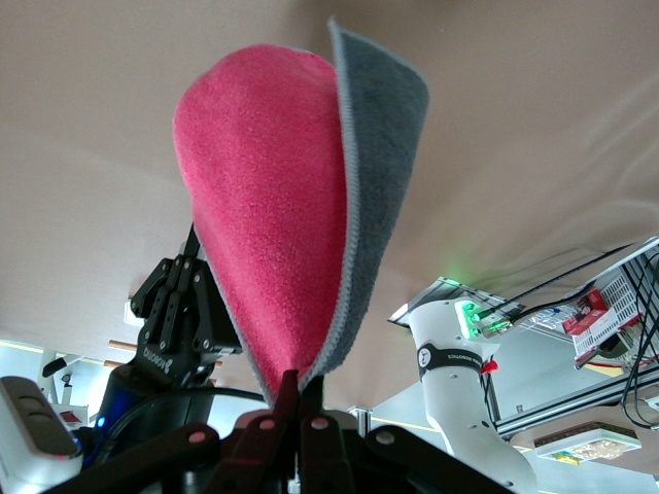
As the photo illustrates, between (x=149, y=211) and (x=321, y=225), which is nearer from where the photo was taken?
(x=321, y=225)

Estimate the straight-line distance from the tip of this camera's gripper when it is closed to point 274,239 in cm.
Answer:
6.6

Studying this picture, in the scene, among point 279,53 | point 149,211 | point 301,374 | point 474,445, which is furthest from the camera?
point 149,211

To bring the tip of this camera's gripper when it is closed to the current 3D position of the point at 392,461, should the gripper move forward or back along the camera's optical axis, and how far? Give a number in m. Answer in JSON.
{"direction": "back", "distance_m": 0.064}

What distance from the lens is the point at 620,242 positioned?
686 mm

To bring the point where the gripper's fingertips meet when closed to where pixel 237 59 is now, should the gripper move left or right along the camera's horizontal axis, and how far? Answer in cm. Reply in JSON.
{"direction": "left", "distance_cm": 4.2}

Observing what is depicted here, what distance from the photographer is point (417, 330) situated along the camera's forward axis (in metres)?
0.835

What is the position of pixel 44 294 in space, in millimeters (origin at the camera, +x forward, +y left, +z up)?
(884, 644, -104)

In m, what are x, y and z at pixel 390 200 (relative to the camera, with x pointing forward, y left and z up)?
(0.169, -0.025, 0.020)

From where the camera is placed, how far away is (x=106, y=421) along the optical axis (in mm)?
352

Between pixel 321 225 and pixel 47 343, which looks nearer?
pixel 321 225

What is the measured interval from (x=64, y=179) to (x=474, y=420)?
773 millimetres

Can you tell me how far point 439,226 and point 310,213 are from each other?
0.535 meters

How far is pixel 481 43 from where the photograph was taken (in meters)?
0.450

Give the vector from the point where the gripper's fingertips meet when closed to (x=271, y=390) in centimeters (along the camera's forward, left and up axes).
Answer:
(0.0, 1.4, 0.1)

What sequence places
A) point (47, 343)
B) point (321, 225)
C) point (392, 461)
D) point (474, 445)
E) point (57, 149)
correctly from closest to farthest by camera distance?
point (392, 461) < point (321, 225) < point (57, 149) < point (474, 445) < point (47, 343)

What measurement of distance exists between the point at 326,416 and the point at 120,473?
2.20 inches

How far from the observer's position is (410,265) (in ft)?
2.477

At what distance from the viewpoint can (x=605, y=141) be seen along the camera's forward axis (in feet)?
1.764

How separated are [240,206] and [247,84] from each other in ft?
0.227

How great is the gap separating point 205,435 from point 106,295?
2.939ft

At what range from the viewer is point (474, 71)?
1.553 feet

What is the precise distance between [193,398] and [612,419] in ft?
5.044

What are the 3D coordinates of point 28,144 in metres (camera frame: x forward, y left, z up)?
(0.576, 0.444, 0.152)

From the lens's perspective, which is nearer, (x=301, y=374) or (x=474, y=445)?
(x=301, y=374)

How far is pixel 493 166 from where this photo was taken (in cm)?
57.6

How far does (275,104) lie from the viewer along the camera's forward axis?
0.652 feet
